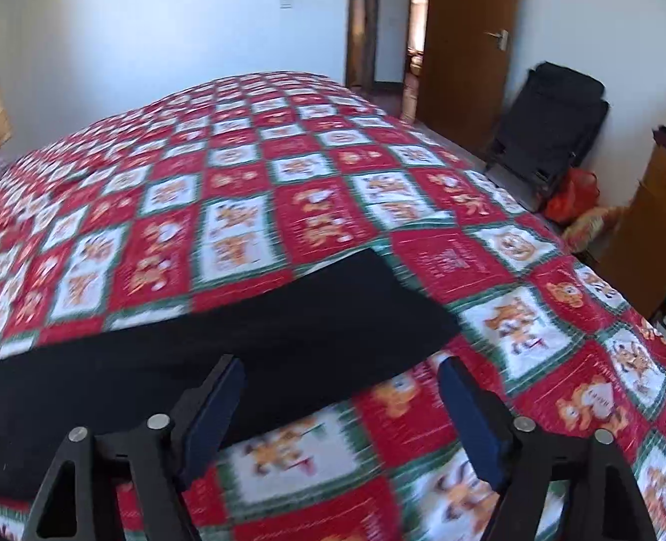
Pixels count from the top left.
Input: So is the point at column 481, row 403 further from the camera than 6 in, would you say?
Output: No
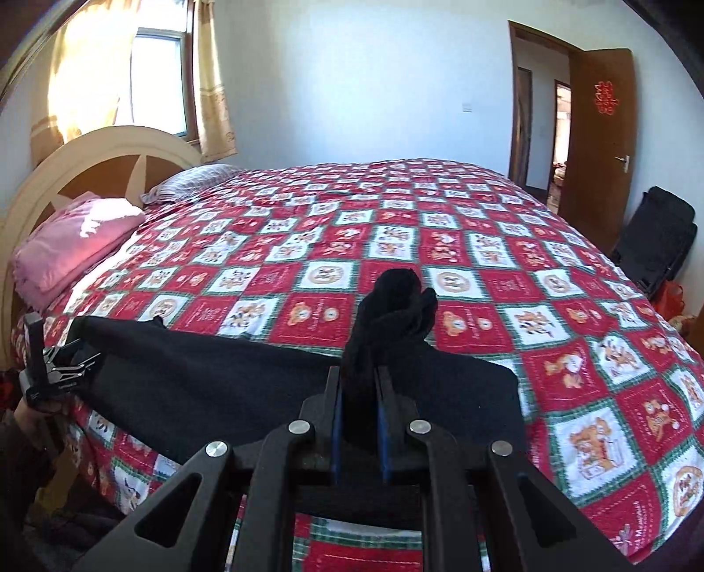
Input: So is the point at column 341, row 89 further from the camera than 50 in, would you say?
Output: Yes
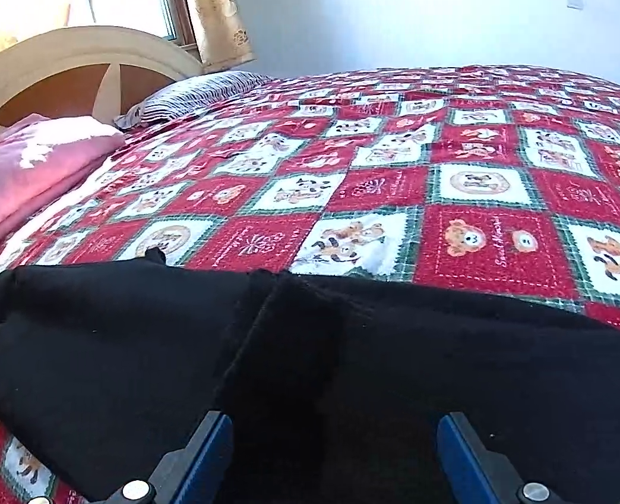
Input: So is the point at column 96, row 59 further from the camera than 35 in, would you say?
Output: Yes
